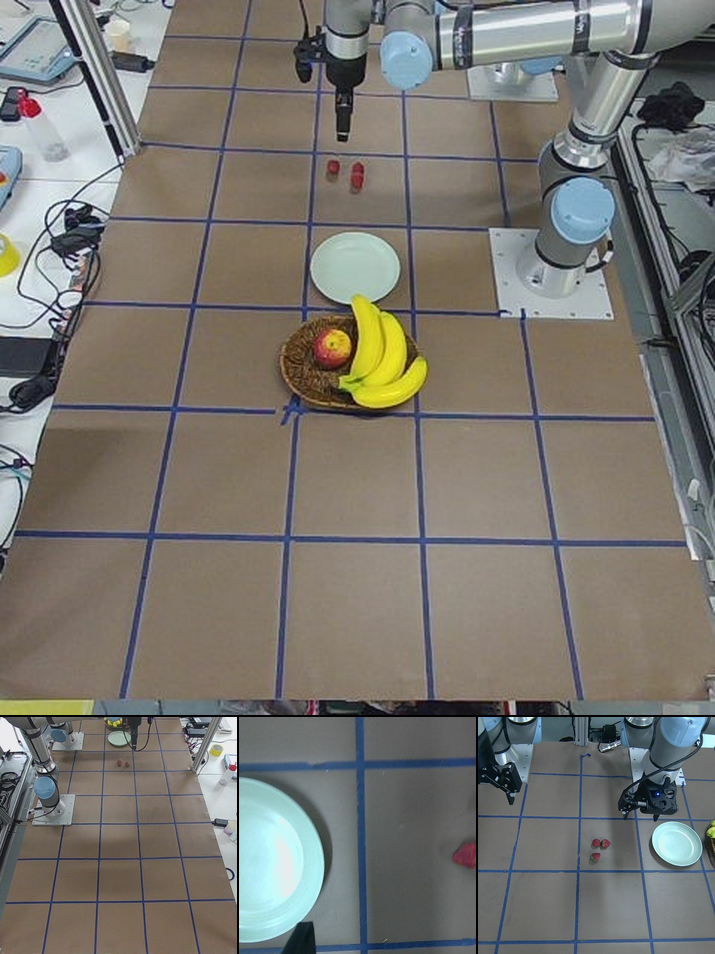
As the crow flies, the spot at pixel (411,823) to the mint-green plate at (243,858) is 21.6 cm.
Looking through the camera, the mint-green plate at (243,858) is about 40.7 cm away.
The depth at the spot at pixel (411,823) is 39.4 cm.
The distance of the spot at pixel (371,750) from the spot at pixel (262,891) is about 22.6 cm.
The depth at the spot at pixel (371,750) is 38.0 cm.
